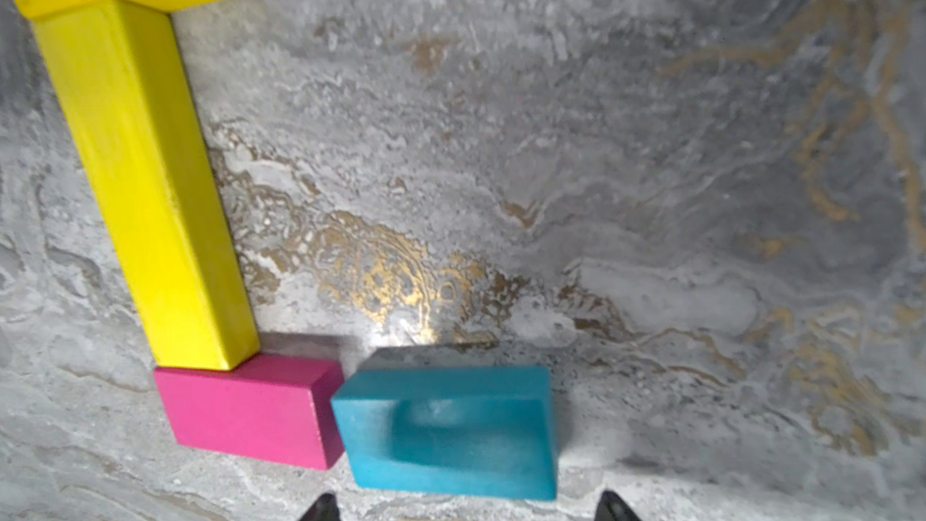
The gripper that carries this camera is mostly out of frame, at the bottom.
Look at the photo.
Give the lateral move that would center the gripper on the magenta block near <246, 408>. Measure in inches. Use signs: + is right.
-2.8
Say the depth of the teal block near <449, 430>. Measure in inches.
3.9
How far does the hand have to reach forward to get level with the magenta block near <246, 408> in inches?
1.2
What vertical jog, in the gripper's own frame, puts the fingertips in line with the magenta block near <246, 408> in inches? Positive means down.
-0.2
